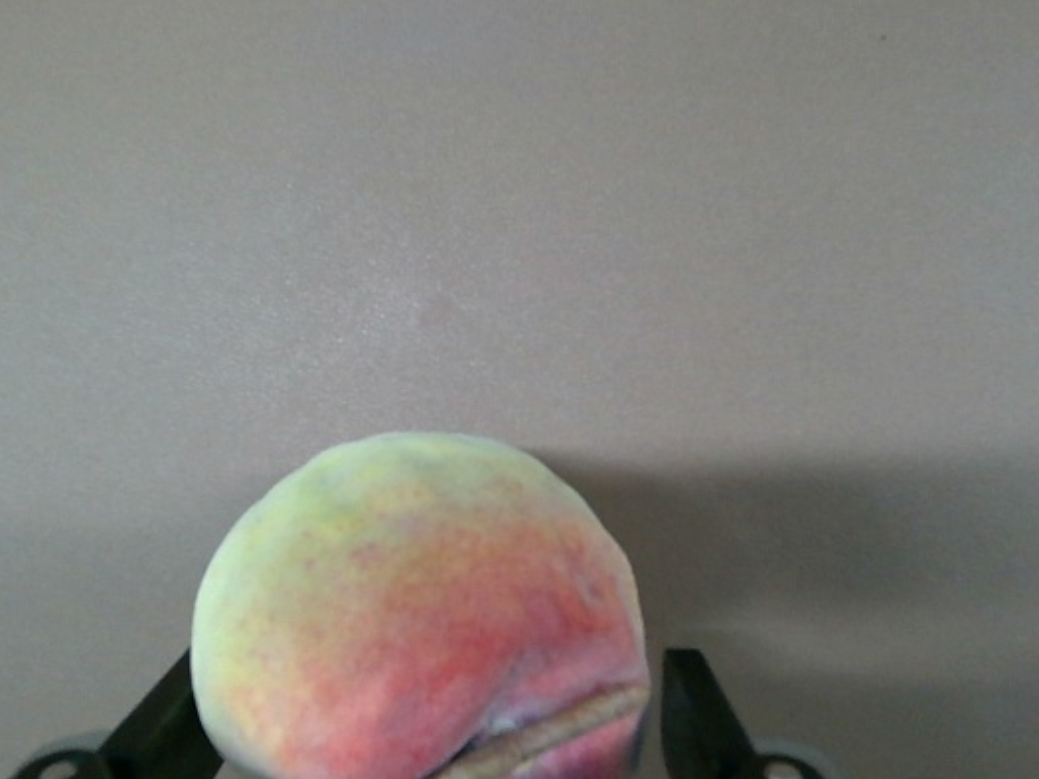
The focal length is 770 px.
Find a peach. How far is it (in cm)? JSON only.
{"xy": [423, 673], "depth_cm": 10.7}
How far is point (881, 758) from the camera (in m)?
0.163
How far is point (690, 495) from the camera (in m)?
0.170
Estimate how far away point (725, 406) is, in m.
0.170
